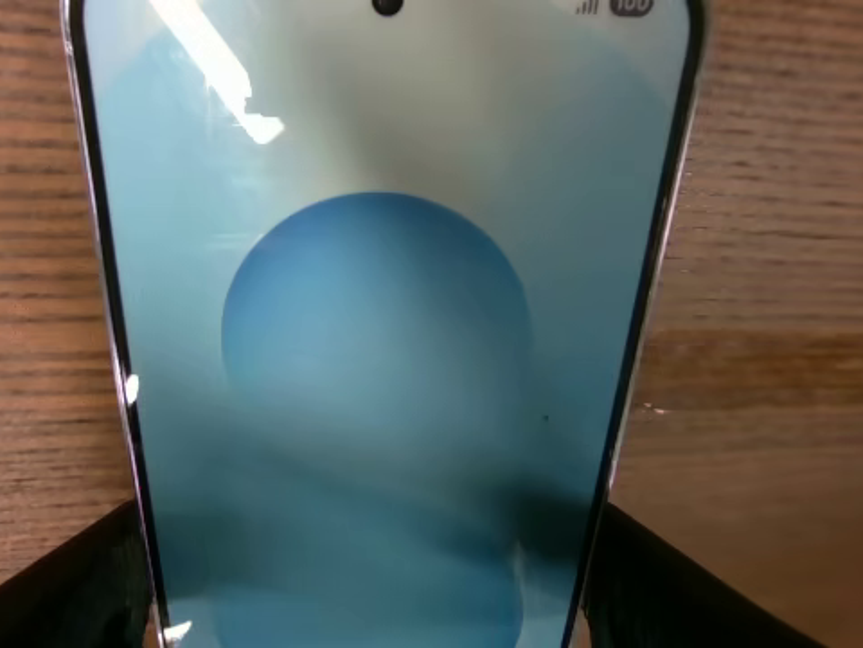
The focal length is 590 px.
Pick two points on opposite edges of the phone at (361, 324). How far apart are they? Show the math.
Real span ≈ 6.6 cm
Endpoints: (110, 324), (642, 324)
Span in pixels = 642 - 110 = 532 px
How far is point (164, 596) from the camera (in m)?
0.081
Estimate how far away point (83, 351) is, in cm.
8.4
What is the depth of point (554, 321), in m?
0.071
